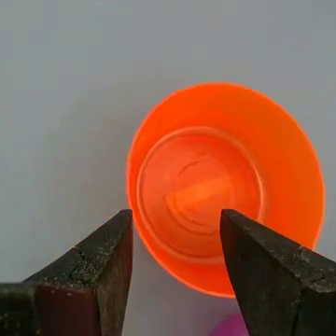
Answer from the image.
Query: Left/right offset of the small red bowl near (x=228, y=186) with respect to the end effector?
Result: right 1.6 in
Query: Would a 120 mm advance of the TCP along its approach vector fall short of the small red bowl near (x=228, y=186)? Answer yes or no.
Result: no
